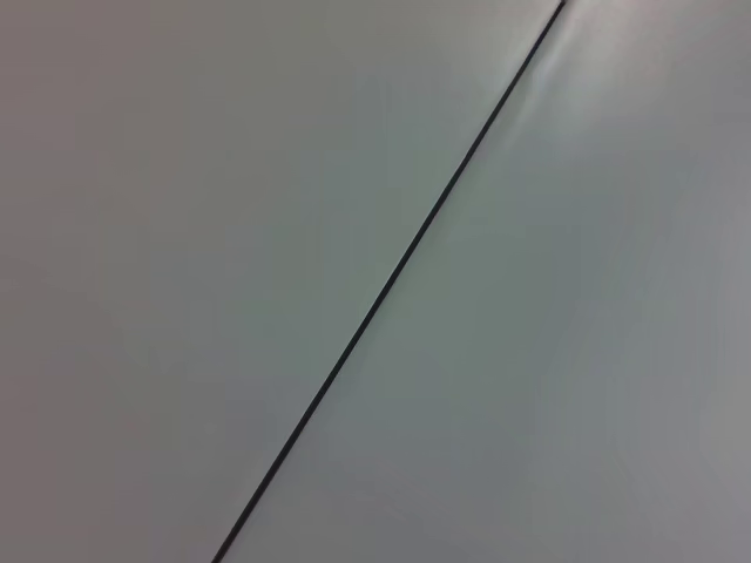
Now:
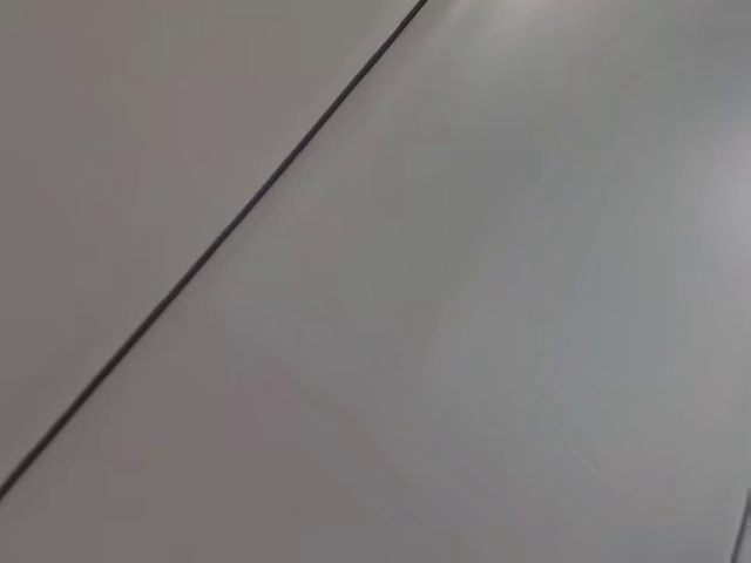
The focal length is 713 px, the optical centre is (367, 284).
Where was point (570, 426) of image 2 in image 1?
[701, 532]
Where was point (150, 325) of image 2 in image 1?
[276, 478]
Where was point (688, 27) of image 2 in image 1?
[749, 108]
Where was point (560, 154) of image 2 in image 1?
[642, 253]
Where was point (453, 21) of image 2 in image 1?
[517, 146]
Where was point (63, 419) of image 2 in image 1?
out of view
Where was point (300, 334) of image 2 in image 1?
[415, 469]
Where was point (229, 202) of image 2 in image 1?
[333, 350]
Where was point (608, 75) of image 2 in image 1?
[677, 169]
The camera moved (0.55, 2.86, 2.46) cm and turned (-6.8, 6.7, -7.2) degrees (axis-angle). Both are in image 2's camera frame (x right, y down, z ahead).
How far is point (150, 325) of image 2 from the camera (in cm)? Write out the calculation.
In image 1: (276, 478)
Lens distortion: small
Without the rotation = (276, 478) rotated by (6.8, -6.7, 7.2) degrees = (174, 375)
Shift in y = 375 - 325 = 50 px
Pixels from centre = 375 - 284 = 91 px
Depth = (focal length * move down - pixels from centre * move ahead) / shift = (713 * 2.86 - 91 * 2.46) / 50 = (2039.18 - 223.86) / 50 = 1815.32 / 50 = 36.3 cm
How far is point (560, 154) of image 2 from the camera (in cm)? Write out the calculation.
In image 1: (642, 253)
Lens distortion: small
Without the rotation = (642, 253) rotated by (6.8, -6.7, 7.2) degrees = (559, 199)
Shift in y = 199 - 154 = 45 px
Pixels from centre = 199 - 284 = -85 px
Depth = (focal length * move down - pixels from centre * move ahead) / shift = (713 * 2.86 - (-85) * 2.46) / 45 = (2039.18 - (-209.1)) / 45 = 2248.28 / 45 = 50.0 cm
